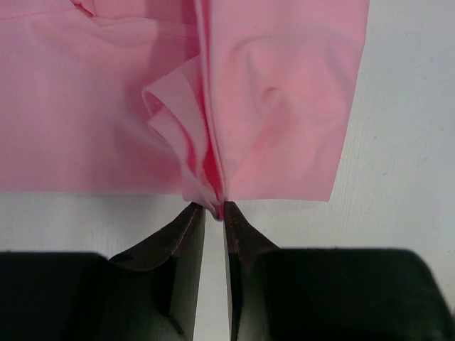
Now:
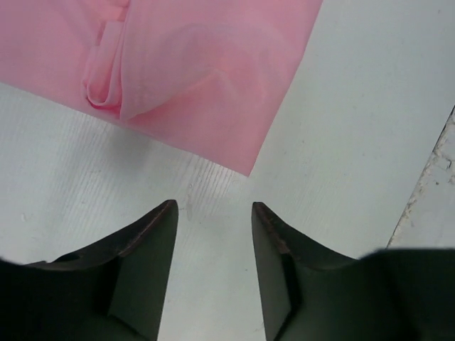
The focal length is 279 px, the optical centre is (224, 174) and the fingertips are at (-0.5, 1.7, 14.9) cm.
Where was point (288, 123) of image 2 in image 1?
[359, 123]
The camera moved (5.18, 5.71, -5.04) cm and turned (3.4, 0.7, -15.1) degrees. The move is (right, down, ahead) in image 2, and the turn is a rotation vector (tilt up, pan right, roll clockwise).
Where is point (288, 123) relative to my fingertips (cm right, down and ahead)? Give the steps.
Same point in image 1: (359, 123)
Lens distortion: small
Corrected for the turn = (359, 123) rotated by (-3.4, -0.7, 15.1) degrees = (361, 176)
Shift in x = 361 − 288 = 73 px
Pixels from centre = 361 − 224 = 137 px
Depth = (focal length × move right − pixels from centre × move ahead) ÷ shift = (279 × 5.18 − 137 × (-5.04)) ÷ 73 = (1445.22 − (-690.48)) ÷ 73 = 2135.7 ÷ 73 = 29.3 cm
Right of the camera = (x − centre x) × depth ÷ focal length = (288 − 224) × 29.3 ÷ 279 = 6.7 cm
Down from the camera = (y − centre y) × depth ÷ focal length = (123 − 174) × 29.3 ÷ 279 = -5.4 cm
Offset = (right, down, depth) − fingertips = (6.7, -5.4, 29.3) − (-0.5, 1.7, 14.9) = (7.2, -7.1, 14.4) cm
Between the fingers? no
